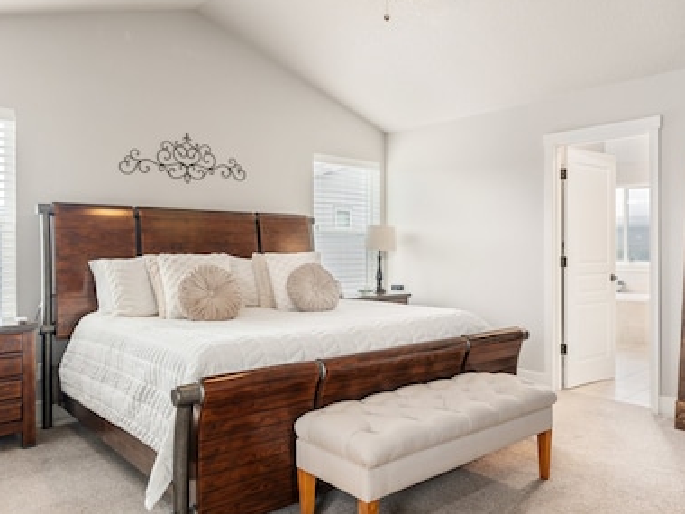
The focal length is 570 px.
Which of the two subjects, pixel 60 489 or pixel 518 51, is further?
pixel 518 51

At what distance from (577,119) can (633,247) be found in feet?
13.0

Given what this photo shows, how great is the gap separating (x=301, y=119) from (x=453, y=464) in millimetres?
3971

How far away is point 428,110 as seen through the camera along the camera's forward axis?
549cm

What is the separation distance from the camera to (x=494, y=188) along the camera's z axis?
517 centimetres

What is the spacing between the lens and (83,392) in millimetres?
3469

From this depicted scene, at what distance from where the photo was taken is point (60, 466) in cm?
333

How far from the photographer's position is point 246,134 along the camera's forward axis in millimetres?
5212

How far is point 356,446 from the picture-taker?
2.17 meters

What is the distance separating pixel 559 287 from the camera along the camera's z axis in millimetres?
4750

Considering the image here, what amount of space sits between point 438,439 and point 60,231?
3.07 m

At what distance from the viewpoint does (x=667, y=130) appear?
3.97m

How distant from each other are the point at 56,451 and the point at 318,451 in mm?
2038

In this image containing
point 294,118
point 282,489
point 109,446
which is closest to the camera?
point 282,489

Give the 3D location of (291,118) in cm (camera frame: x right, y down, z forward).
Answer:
(-48, -134, 550)

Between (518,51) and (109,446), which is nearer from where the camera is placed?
(109,446)

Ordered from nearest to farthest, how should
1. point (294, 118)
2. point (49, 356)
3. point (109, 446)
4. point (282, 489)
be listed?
1. point (282, 489)
2. point (109, 446)
3. point (49, 356)
4. point (294, 118)

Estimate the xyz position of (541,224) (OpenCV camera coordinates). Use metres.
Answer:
(1.74, -0.28, 4.79)

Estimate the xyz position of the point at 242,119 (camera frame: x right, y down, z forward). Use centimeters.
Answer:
(-89, -124, 519)

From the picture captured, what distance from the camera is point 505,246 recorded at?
510cm

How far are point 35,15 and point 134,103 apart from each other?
842 millimetres

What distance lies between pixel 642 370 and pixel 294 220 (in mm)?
3770

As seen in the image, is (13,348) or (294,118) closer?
(13,348)
